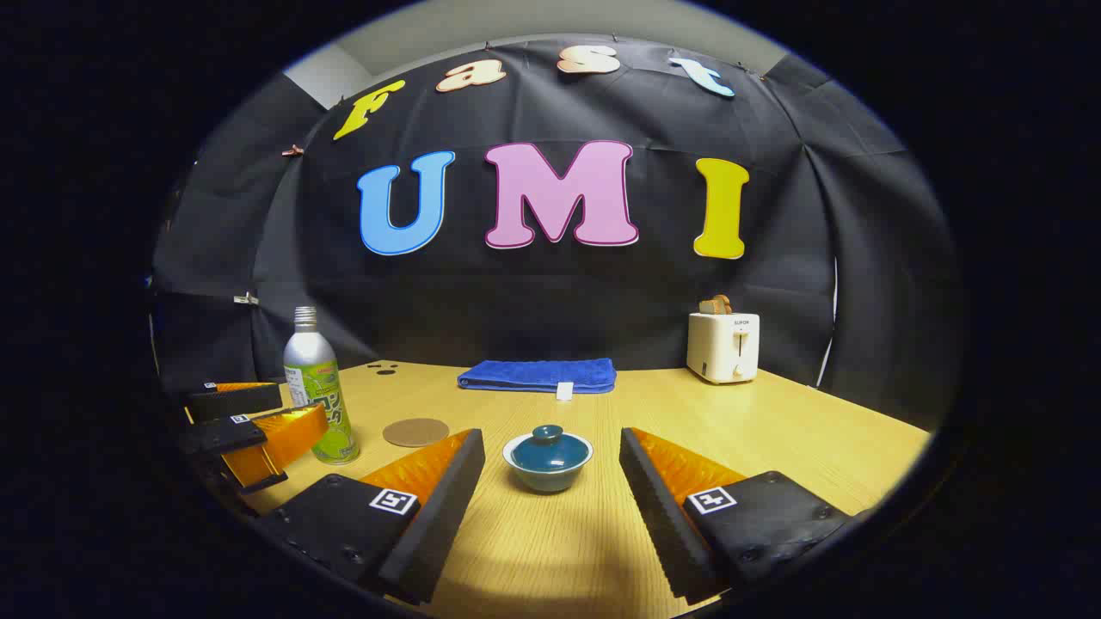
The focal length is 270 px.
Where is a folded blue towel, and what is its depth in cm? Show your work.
Location: (540, 376)
Opposite edges: (459, 376), (614, 376)
Apparent size = 614 - 459 = 155 px
Physical size: about 35.2 cm
Distance from the camera = focal length * physical size / apparent size = 270 * 35.2 / 155 = 61.3 cm
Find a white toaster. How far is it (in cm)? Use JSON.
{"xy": [723, 346], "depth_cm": 48.0}
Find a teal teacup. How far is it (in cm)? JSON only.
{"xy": [548, 461], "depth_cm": 20.4}
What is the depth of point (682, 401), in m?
0.44
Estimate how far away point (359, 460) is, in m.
0.22
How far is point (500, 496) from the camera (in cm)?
20.4
